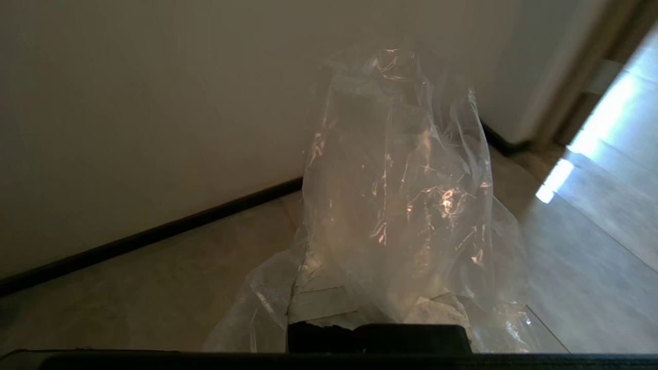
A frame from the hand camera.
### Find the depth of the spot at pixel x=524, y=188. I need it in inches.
~41.0 in

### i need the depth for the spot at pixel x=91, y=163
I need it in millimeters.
~664 mm

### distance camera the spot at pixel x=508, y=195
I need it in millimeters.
~1019 mm

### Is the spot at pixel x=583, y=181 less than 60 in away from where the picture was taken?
yes

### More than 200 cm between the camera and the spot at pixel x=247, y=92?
no

